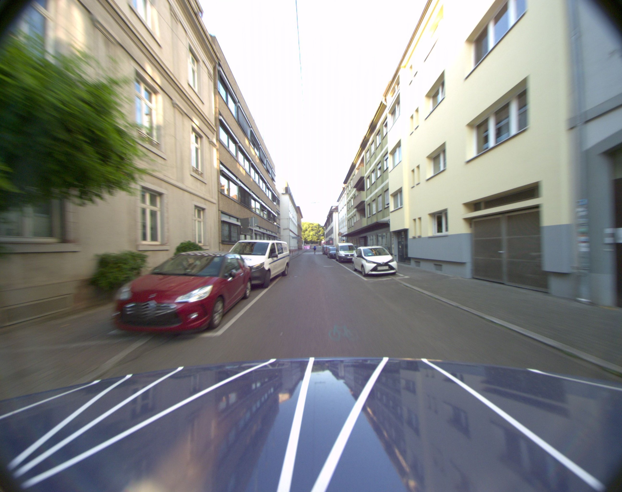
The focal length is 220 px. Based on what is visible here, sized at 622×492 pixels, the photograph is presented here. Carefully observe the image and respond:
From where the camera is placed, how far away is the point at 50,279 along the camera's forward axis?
4.60m

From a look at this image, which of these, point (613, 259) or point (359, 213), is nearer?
point (613, 259)

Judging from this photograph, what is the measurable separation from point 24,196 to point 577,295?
10241 mm

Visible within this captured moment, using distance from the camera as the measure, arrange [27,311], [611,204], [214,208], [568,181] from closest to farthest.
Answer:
1. [27,311]
2. [611,204]
3. [568,181]
4. [214,208]

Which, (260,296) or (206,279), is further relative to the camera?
(260,296)

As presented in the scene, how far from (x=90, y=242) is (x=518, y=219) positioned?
38.5ft

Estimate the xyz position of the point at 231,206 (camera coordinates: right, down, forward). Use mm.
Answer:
(-5514, -2877, 14852)

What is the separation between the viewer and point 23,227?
4302 mm

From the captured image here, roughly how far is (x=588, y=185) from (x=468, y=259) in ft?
13.7

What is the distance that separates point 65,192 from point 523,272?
10.4m

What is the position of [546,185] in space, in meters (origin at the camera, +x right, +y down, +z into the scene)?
(5.77, -1.55, 5.39)

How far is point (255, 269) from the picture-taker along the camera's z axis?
7.87m

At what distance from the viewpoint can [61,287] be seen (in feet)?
15.8

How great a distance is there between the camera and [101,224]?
5725 mm

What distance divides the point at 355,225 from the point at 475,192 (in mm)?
20770

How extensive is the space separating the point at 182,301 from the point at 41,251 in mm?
3487

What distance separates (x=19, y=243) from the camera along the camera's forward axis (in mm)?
4277

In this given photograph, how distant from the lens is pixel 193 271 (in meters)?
4.98

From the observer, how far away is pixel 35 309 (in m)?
4.32

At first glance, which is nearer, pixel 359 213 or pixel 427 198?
pixel 427 198

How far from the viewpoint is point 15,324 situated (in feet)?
13.2

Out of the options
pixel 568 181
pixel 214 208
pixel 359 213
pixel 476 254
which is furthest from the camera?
pixel 359 213

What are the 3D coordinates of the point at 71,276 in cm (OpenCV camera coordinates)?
(-551, 64, 501)
